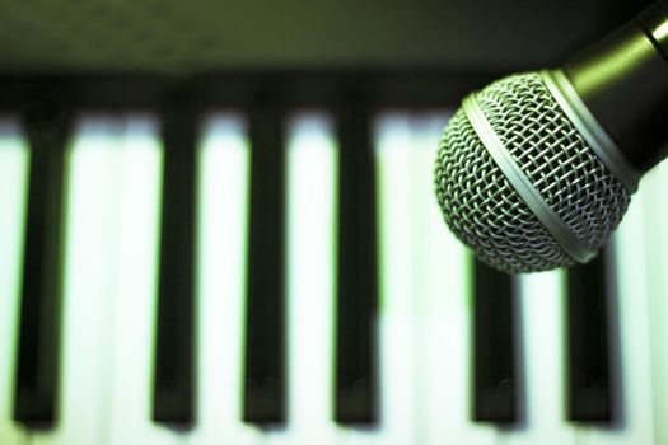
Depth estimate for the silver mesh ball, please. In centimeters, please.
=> ~26.9 cm.
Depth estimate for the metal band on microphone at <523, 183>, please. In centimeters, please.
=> ~27.0 cm.
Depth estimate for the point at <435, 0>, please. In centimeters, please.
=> ~37.7 cm.
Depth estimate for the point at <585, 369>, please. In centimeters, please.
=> ~39.9 cm.
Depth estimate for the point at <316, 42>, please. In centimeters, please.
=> ~40.2 cm.
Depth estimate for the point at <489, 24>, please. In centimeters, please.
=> ~39.0 cm.
